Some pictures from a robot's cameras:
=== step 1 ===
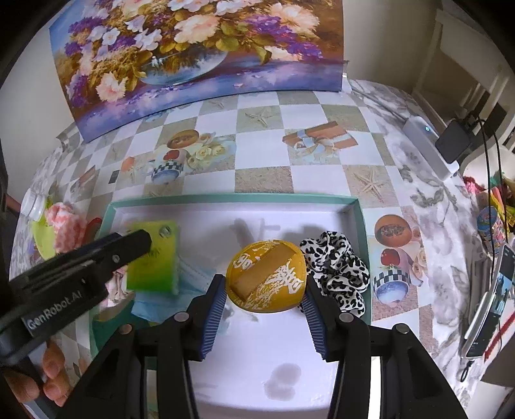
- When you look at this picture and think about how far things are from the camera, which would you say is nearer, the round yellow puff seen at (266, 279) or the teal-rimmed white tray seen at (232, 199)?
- The round yellow puff, by the look of it.
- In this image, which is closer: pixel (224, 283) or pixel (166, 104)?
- Pixel (224, 283) is the nearer one.
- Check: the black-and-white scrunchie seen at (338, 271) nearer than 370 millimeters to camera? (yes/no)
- Yes.
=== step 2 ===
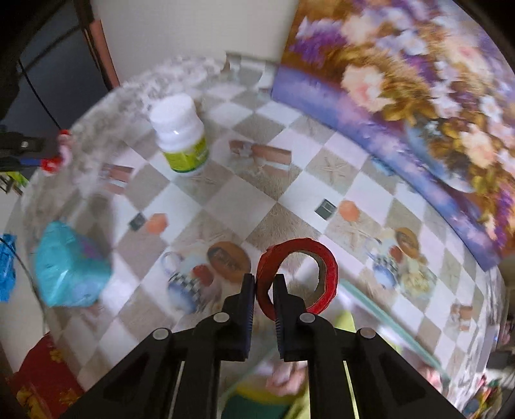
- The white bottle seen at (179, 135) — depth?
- I'd say 189 millimeters.
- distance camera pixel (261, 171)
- 258 millimeters, roughly.
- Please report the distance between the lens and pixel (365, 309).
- Approximately 197 millimeters.
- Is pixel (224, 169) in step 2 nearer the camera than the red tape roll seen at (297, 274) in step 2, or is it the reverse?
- That's the red tape roll seen at (297, 274) in step 2.
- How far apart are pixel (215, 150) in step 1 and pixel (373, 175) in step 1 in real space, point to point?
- Approximately 210 millimeters.
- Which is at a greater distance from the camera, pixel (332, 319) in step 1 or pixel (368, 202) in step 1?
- Pixel (368, 202) in step 1, by depth.
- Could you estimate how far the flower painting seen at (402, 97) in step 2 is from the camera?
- It's 174 millimeters away.
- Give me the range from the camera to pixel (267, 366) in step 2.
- The camera is 170 millimeters from pixel (267, 366) in step 2.
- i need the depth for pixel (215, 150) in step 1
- That's 245 millimeters.
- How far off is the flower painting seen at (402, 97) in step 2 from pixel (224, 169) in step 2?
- Approximately 278 millimeters.
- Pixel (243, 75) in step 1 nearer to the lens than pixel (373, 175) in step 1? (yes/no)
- No.
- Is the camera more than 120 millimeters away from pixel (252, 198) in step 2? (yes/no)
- Yes.
